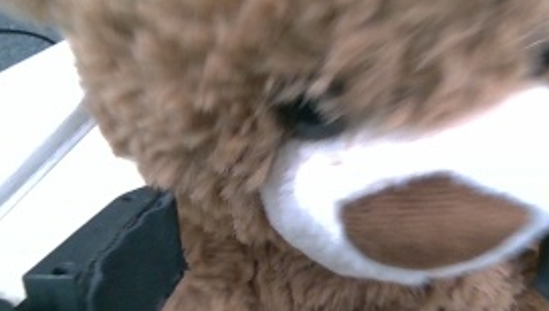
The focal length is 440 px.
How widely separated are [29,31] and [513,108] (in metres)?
1.406

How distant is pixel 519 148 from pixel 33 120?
370mm

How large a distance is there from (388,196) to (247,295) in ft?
0.271

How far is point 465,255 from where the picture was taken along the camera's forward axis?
8.4cm

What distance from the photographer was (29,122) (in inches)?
14.16

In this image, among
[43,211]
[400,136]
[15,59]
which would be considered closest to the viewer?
[400,136]

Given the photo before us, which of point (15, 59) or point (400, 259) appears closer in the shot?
point (400, 259)

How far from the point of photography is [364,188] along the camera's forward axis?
0.235ft

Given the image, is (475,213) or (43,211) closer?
(475,213)

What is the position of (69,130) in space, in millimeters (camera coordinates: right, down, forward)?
(-156, -19, 356)

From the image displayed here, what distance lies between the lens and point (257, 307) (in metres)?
0.139

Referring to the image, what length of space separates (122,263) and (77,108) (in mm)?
323

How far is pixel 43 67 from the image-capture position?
38.5 centimetres

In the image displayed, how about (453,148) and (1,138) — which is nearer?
(453,148)

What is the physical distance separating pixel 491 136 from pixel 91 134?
13.08 inches

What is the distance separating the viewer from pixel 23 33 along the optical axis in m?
1.252

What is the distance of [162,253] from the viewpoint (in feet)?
0.284

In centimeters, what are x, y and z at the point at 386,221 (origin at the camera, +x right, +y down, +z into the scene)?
(1.9, 1.1, 7.1)

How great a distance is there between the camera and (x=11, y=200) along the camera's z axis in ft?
1.079

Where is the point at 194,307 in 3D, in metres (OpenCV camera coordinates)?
(-0.024, 0.046, 0.133)

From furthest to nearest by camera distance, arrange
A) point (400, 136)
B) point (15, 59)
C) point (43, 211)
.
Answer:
point (15, 59), point (43, 211), point (400, 136)

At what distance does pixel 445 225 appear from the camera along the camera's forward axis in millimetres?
80
